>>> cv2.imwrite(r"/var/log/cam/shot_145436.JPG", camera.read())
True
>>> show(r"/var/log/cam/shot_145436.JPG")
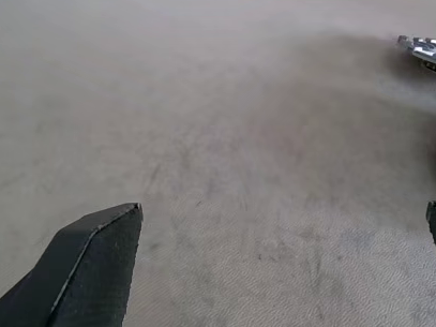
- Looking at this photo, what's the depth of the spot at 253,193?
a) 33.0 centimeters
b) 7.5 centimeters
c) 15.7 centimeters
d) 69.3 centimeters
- c
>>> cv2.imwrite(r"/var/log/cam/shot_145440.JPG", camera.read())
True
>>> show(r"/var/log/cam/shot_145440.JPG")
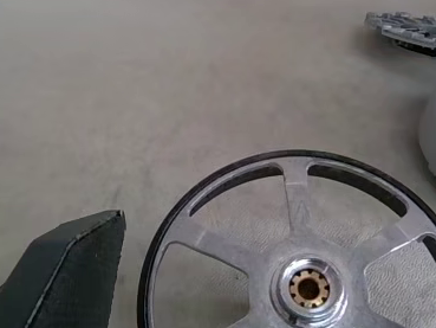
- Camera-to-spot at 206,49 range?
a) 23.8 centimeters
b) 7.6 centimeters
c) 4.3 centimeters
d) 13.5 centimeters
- a
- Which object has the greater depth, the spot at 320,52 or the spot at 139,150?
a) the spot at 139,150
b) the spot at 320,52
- b
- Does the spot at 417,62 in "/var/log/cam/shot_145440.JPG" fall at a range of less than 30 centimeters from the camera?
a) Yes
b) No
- a
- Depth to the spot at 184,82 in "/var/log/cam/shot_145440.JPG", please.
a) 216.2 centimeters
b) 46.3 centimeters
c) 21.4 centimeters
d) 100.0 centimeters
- c
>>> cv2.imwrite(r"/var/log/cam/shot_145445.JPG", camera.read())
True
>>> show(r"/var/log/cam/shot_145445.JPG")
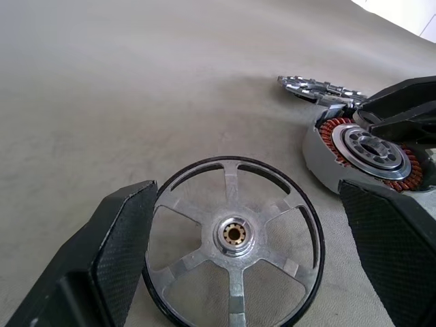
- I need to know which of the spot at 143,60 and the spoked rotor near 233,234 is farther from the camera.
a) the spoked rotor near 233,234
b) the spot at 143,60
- b
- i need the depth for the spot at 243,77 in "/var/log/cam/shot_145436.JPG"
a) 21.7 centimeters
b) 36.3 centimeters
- a
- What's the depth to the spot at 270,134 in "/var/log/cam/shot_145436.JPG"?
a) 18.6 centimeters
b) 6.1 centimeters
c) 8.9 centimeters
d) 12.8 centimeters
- a
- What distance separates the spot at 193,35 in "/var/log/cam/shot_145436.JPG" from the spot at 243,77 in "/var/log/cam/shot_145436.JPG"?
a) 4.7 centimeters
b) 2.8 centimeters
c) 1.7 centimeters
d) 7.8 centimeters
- a
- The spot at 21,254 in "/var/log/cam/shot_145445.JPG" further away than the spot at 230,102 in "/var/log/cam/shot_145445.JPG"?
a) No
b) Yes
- a
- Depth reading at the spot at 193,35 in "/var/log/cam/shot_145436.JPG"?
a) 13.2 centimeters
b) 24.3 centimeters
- b
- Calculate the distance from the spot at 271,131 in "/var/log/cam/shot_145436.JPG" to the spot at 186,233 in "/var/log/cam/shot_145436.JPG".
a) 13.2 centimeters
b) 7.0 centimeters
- b
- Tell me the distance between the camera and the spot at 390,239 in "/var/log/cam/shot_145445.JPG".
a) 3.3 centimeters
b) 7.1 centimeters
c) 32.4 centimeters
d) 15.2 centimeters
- b
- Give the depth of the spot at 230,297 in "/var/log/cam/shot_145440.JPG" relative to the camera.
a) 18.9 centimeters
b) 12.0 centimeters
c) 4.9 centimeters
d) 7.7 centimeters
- b
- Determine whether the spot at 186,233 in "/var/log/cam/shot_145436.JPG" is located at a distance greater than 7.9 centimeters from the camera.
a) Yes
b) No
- a
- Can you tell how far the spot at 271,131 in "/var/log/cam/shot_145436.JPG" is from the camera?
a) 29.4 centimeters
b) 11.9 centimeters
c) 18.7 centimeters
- c
